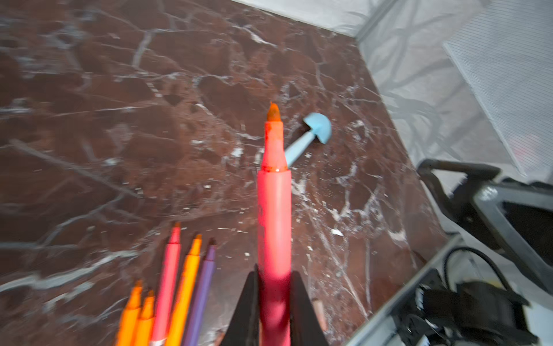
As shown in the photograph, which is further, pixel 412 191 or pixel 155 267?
pixel 412 191

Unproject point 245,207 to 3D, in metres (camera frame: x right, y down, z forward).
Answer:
(-0.050, 0.053, 0.317)

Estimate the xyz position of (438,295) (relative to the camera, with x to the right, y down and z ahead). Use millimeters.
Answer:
(322, 227, 382)

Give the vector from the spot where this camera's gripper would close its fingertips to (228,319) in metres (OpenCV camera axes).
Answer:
(-0.062, 0.132, 0.163)

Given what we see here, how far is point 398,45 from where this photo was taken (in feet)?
2.17

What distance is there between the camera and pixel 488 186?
142 millimetres

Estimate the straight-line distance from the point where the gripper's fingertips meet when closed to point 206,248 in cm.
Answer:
20.8

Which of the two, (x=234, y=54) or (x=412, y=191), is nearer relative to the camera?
(x=234, y=54)

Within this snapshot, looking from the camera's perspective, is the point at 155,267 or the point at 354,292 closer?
the point at 155,267

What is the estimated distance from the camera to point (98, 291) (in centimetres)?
21.1

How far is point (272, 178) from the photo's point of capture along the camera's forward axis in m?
0.08

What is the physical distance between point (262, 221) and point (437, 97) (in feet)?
2.49

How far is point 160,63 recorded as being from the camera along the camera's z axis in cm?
33.1

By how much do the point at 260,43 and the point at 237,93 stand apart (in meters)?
0.17

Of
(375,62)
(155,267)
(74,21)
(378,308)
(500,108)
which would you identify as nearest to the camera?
(155,267)

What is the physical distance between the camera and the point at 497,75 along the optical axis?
463mm

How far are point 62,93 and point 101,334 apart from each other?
10.94 inches

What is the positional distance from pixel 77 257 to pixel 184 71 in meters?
0.29

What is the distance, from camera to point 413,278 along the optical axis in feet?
1.45

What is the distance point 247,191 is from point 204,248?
0.10 meters

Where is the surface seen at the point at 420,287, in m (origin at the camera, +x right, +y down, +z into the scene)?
(0.315, 0.234, 0.420)

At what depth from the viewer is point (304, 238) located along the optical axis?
348 mm

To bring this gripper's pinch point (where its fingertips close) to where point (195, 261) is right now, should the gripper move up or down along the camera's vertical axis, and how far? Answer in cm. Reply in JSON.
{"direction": "down", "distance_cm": 5.7}

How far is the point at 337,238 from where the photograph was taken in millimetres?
381

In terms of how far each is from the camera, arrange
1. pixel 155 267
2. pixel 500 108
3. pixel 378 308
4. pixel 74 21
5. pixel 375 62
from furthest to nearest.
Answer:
pixel 375 62
pixel 500 108
pixel 378 308
pixel 74 21
pixel 155 267

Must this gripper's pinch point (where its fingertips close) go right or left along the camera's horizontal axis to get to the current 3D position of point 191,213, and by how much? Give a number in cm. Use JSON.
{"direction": "left", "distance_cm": 12.0}

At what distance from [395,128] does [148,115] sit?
68.2 centimetres
